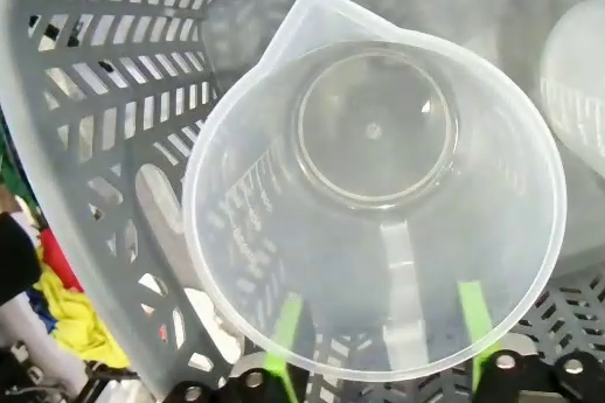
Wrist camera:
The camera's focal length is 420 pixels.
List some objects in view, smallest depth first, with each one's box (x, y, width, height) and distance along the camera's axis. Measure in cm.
- red cloth: [41, 229, 43, 63]; 107.6 cm
- yellow cloth: [34, 249, 96, 119]; 108.4 cm

